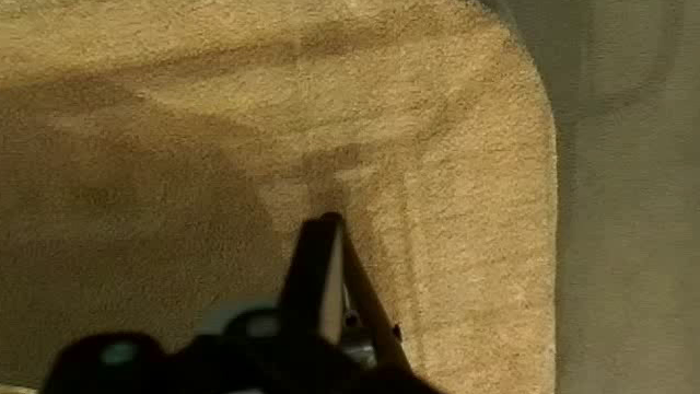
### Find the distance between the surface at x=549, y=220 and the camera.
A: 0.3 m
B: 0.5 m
B

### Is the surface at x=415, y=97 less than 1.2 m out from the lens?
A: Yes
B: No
A

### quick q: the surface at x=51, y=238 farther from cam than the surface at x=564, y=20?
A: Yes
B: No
B

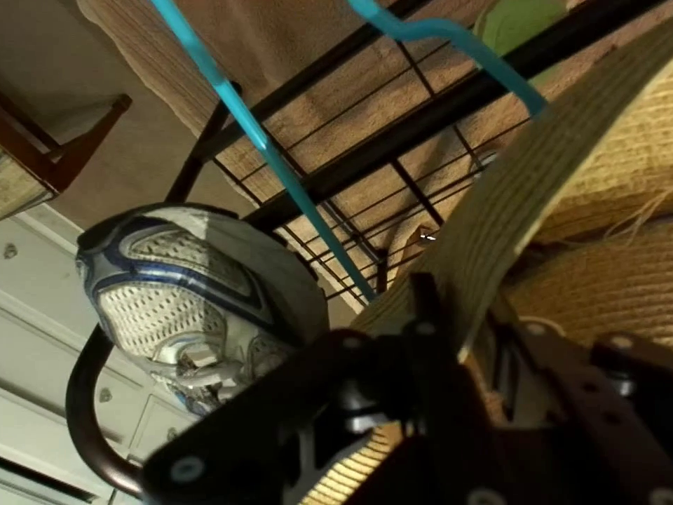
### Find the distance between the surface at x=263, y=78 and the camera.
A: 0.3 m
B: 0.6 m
B

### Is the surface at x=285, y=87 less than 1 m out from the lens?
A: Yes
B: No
A

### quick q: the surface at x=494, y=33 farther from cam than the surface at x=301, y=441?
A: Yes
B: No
A

